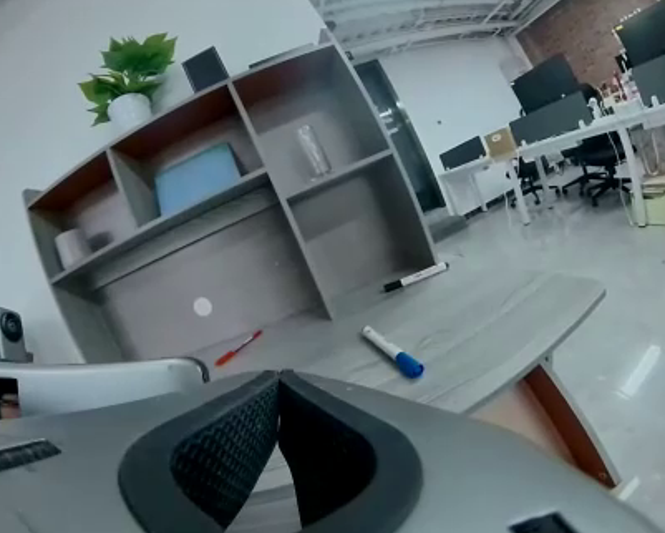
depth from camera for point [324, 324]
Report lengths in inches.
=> Point [324, 324] sits about 20.1 inches away.
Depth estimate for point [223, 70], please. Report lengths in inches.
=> It's about 16.1 inches away.
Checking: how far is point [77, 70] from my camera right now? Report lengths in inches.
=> Estimated at 15.2 inches.
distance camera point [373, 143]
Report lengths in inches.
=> 20.9 inches from the camera.
